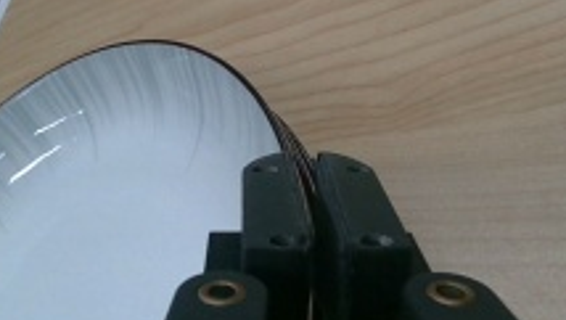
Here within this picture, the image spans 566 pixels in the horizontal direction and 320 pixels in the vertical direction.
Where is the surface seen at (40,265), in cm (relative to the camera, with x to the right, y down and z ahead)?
(-8.4, 3.7, 19.5)

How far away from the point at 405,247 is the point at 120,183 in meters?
0.134

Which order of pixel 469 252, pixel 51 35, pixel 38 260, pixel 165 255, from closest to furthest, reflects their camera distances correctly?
pixel 469 252, pixel 165 255, pixel 38 260, pixel 51 35

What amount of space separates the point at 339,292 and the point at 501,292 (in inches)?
2.98

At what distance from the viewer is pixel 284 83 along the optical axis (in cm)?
20.6

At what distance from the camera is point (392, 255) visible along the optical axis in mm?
74

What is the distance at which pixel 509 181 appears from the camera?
14.8 cm

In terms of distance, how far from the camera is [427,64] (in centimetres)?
17.8

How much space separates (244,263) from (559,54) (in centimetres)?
12.2

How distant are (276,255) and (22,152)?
0.160m

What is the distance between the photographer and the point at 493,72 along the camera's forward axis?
0.165 meters

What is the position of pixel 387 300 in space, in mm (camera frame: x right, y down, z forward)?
(13, 18, 75)

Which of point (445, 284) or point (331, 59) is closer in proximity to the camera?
point (445, 284)

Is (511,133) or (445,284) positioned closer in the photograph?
(445,284)

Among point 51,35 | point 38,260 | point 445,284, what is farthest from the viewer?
point 51,35

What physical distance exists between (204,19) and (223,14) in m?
0.010

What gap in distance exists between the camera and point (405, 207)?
159 mm

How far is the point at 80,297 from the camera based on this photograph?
0.182 meters

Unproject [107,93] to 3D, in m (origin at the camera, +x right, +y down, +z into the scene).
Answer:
(-0.058, -0.022, 0.187)

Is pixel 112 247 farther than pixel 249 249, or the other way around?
pixel 112 247

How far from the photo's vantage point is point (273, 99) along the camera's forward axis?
0.205 metres

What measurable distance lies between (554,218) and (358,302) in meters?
0.083

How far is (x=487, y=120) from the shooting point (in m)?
0.159
